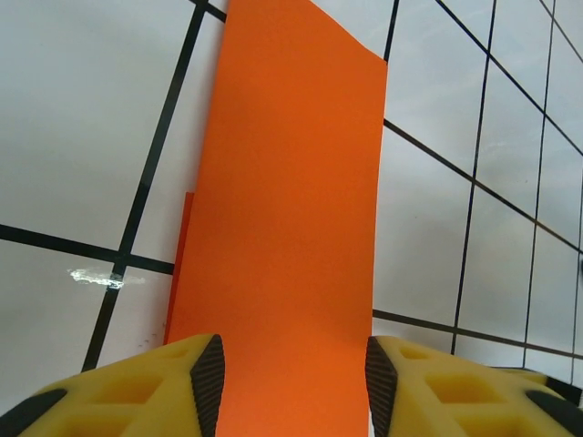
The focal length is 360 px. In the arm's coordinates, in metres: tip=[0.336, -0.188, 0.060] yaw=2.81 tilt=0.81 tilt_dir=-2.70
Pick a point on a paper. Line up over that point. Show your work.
Paper: at (291, 200)
Going straight down, the gripper lands at: (217, 321)
Gap right in the image ≈ 0.033 m
Gap up in the image ≈ 0.047 m
Image right, in the arm's axes = (cos(yaw), sin(yaw)) = (cos(2.81), sin(2.81)) = (-0.946, 0.326)
Image up, in the arm's axes = (-sin(yaw), cos(yaw)) = (-0.326, -0.946)
Move = gap right · image right + gap up · image up = 0.033 · (-0.946, 0.326) + 0.047 · (-0.326, -0.946) = (-0.047, -0.034) m
Goal = tip + move = (0.336, -0.188) + (-0.047, -0.034) = (0.289, -0.222) m
Length of the move = √((-0.047)² + (-0.034)²) = 0.058 m
Lined up before the move (within 0.02 m)? 0.058 ≥ 0.02, so no
